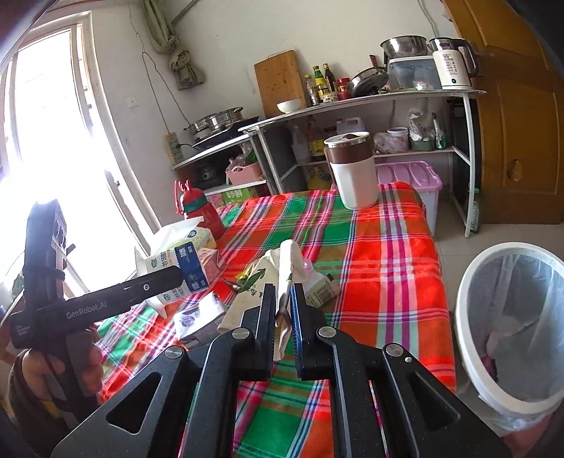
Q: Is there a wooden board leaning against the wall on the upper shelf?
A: Yes, there is.
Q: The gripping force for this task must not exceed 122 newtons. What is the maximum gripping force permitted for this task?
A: 122 newtons
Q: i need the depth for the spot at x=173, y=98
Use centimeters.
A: 124.4 centimetres
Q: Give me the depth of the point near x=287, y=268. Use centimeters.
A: 13.7 centimetres
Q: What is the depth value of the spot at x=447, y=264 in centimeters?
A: 75.6 centimetres
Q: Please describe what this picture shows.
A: The picture shows black gripper jaws in front of a cluttered table with a red and green plaid covering, with shelves of kitchenware behind it.
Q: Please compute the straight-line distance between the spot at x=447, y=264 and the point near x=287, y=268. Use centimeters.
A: 97.4 centimetres
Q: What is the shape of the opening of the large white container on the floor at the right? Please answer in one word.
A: Round
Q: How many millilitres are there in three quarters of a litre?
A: There are 750 millilitres in three quarters of a litre.
